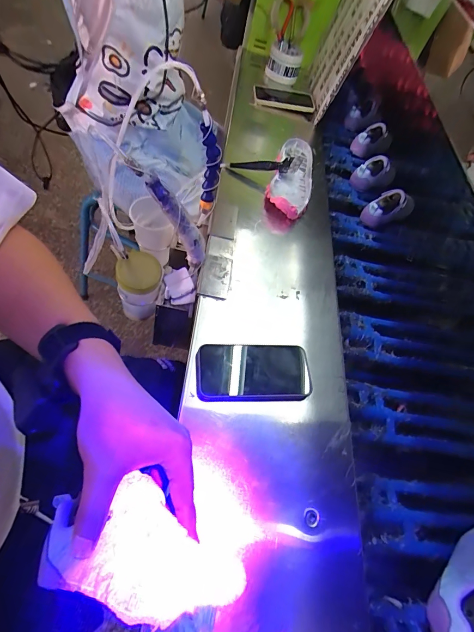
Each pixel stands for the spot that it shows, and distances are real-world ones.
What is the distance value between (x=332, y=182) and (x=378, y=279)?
329mm

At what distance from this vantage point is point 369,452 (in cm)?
51.2

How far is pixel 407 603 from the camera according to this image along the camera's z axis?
420 mm

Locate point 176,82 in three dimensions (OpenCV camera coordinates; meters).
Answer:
(-0.154, -0.596, 0.856)

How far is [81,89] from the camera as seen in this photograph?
0.74 metres

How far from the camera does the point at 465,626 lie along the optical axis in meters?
0.37

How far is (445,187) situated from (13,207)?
1074 millimetres

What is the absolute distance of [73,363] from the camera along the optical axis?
276 millimetres

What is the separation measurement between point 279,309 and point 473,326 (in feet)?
1.43

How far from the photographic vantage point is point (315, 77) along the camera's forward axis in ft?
3.58

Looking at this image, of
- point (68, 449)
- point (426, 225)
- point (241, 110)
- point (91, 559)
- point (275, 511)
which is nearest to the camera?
point (91, 559)

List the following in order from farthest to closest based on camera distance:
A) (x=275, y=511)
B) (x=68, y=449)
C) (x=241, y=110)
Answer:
(x=241, y=110), (x=68, y=449), (x=275, y=511)

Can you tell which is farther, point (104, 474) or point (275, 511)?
point (275, 511)

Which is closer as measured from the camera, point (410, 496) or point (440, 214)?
point (410, 496)

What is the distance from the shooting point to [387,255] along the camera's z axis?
29.88 inches

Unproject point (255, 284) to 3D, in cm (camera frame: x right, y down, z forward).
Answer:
(3.3, -5.6, 58.6)

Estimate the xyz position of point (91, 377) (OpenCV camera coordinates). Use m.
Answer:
(-0.118, 0.050, 0.274)

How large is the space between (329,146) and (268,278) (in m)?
0.60

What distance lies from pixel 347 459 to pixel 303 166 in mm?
637

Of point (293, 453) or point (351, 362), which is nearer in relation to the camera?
point (293, 453)

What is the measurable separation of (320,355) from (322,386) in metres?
0.05

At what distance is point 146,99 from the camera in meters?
0.75

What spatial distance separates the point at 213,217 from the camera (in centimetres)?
66.9
